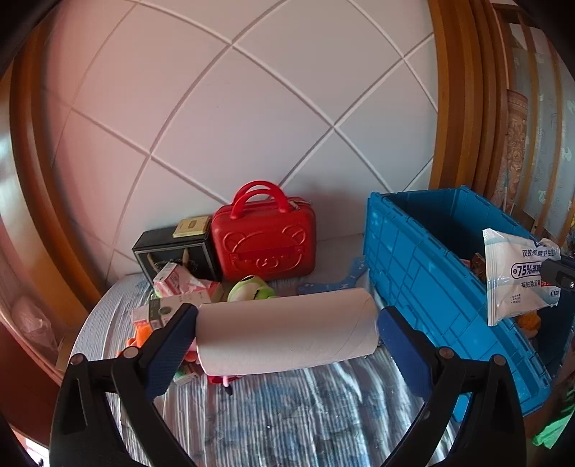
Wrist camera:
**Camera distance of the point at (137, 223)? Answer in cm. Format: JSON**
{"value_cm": 67.1}

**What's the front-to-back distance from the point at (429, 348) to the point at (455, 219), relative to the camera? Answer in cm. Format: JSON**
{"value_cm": 52.8}

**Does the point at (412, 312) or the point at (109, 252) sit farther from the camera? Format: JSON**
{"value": "point at (109, 252)"}

